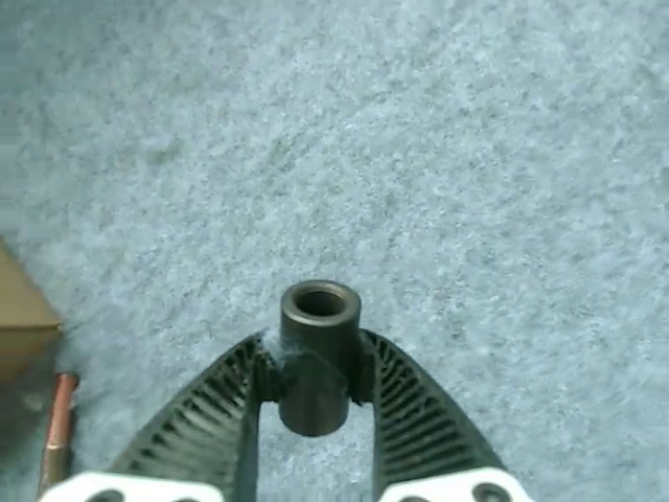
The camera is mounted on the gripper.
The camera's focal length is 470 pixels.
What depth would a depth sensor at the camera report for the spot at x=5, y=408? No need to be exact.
208 mm
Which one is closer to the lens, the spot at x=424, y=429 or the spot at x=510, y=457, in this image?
the spot at x=424, y=429
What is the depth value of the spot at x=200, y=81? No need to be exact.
208 mm
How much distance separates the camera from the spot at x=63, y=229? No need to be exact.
213 mm
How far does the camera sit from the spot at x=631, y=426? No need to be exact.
160 mm
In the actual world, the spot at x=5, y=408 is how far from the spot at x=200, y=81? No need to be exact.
168 mm
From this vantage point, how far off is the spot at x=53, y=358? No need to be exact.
206 mm
